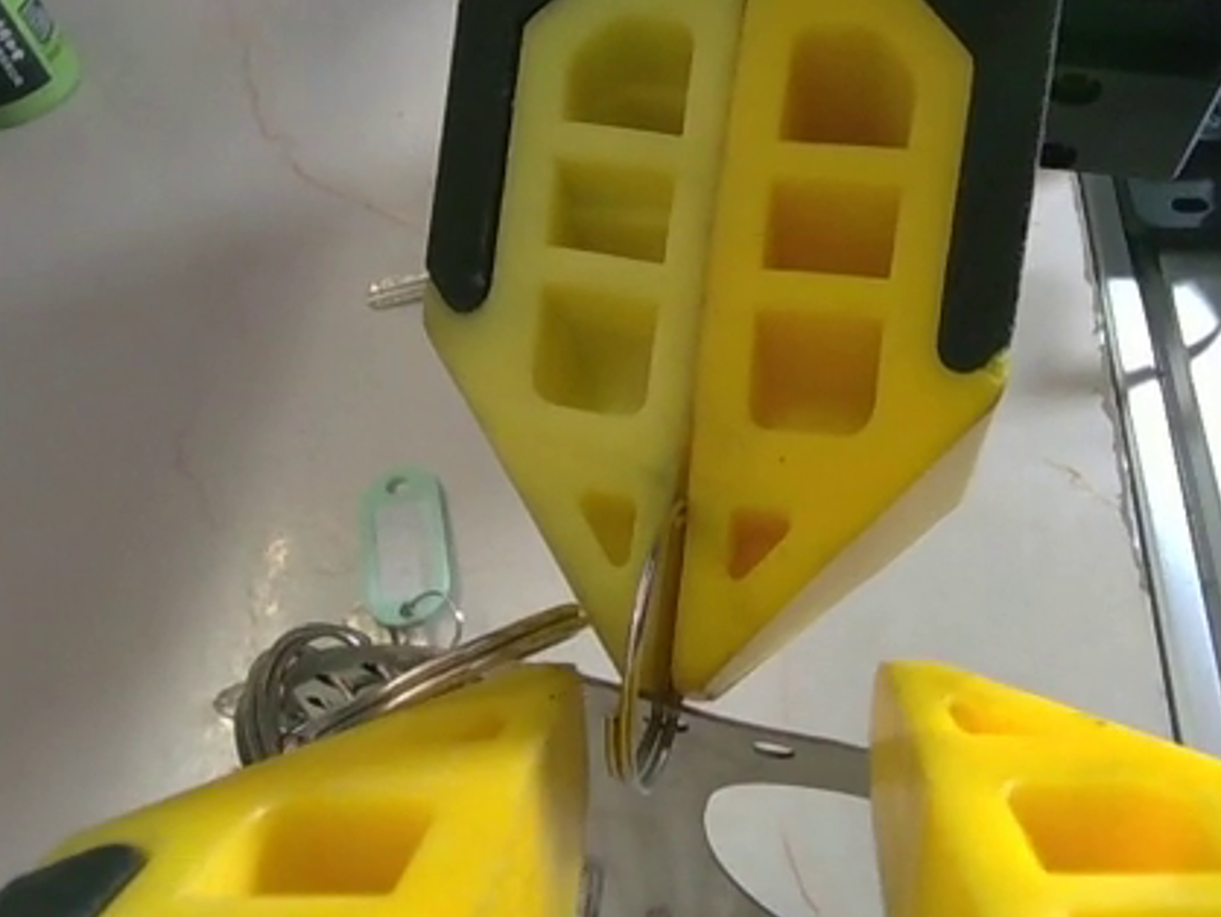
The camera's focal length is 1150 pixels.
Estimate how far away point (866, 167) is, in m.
0.093
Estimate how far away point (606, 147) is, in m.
0.097
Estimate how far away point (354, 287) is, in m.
0.366
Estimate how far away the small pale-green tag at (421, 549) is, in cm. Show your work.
Real size: about 2.3 cm
Edges: (366, 552), (451, 548)
Apparent size = sqrt((451 - 366)^2 + (552 - 548)^2) = 85 px
Depth = focal length * real size / apparent size = 1150 * 2.3 / 85 = 31.1 cm
